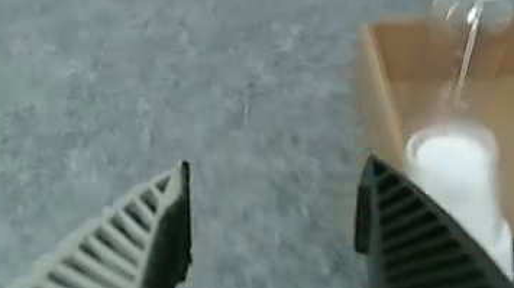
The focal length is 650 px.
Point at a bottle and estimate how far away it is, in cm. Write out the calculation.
Location: (471, 9)
Opposite edges: (432, 7), (511, 13)
Span in pixels = √((511 - 432)² + (13 - 7)²) = 79 px
Actual span ≈ 3.8 cm
Depth = focal length · actual span / span in pixels = 650 · 3.8 / 79 = 31.3 cm
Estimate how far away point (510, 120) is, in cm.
39.3
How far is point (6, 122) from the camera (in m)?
0.395
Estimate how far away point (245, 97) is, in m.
0.409
